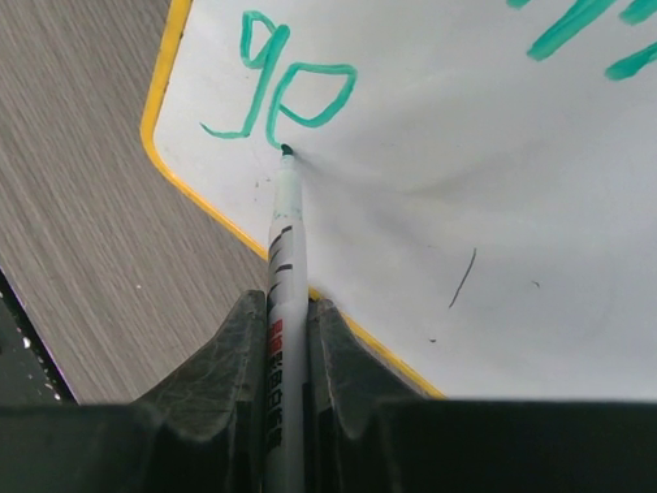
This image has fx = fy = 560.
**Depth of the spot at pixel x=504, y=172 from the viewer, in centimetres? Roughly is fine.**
14 cm.

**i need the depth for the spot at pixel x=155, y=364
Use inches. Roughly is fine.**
11 in.

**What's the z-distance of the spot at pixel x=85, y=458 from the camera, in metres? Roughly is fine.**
0.03 m.

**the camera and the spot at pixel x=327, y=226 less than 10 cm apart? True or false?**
False.

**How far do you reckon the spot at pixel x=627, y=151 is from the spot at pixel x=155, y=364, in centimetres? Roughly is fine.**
22 cm.

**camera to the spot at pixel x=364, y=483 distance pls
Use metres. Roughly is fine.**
0.05 m.

